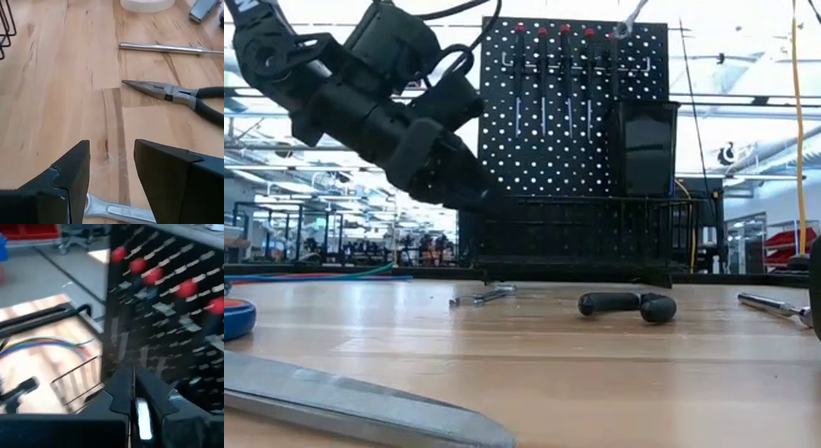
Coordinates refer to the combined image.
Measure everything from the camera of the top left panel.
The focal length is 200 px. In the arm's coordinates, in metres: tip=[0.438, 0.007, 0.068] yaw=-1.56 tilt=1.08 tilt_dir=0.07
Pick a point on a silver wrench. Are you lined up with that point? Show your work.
Silver wrench: pixel (117, 210)
Where the gripper would land, going straight down: (119, 193)
Error right in the image ~ -0.001 m
Error up in the image ~ -0.013 m
Image right, in the arm's axes = (cos(yaw), sin(yaw)) = (cos(-1.56), sin(-1.56)) = (0.011, -1.000)
Image up, in the arm's axes = (-sin(yaw), cos(yaw)) = (1.000, 0.011)
Move = error right * image right + error up * image up = -0.001 * (0.011, -1.000) + (-0.013) * (1.000, 0.011) = (-0.013, 0.001) m
Target = tip + move = (0.438, 0.007) + (-0.013, 0.001) = (0.425, 0.008) m
Distance to move = sqrt((-0.013)**2 + 0.001**2) = 0.013 m
Lined up (within 0.02 m)? 0.013 < 0.02, so yes
